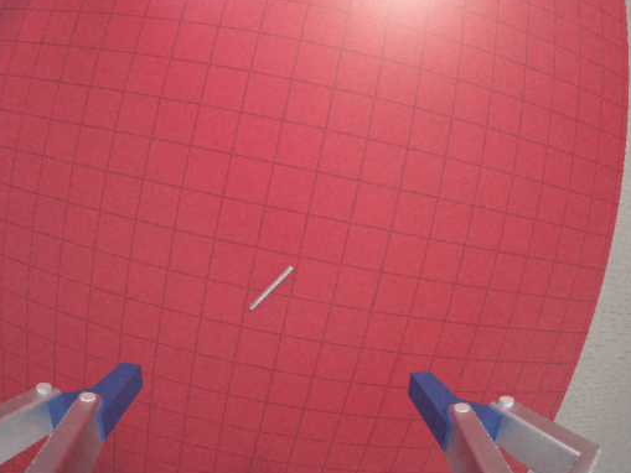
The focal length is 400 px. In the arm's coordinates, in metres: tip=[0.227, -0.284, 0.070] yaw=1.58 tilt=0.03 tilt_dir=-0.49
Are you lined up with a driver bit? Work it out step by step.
Driver bit: at (270, 287)
Where the gripper would land: (281, 277)
Error right in the picture ≈ -0.008 m
Error up in the picture ≈ -0.008 m
Picture right, in the arm's axes = (cos(yaw), sin(yaw)) = (cos(1.58), sin(1.58)) = (-0.009, 1.000)
Picture up, in the arm's axes = (-sin(yaw), cos(yaw)) = (-1.000, -0.009)
Move = error right · picture right + error up · picture up = -0.008 · (-0.009, 1.000) + (-0.008) · (-1.000, -0.009) = (0.008, -0.008) m
New position = tip + move = (0.227, -0.284) + (0.008, -0.008) = (0.235, -0.292) m
Distance to move = √(0.008² + (-0.008)²) = 0.011 m
Lined up (within 0.02 m)? 0.011 < 0.02, so yes
